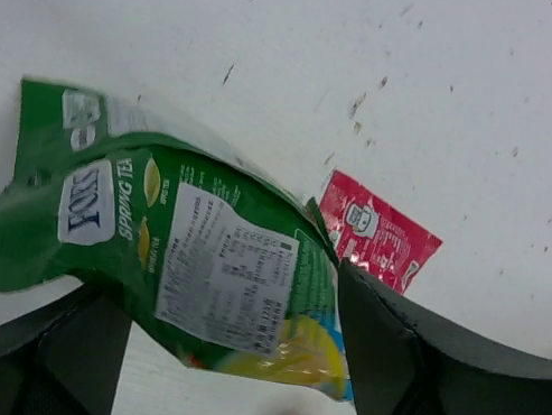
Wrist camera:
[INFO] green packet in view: Yes.
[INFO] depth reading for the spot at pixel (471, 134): 0.346 metres.
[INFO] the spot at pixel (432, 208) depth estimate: 0.330 metres.
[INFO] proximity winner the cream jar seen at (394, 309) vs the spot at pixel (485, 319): Can't see any cream jar.
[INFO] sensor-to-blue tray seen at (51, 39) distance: Blue tray not found.
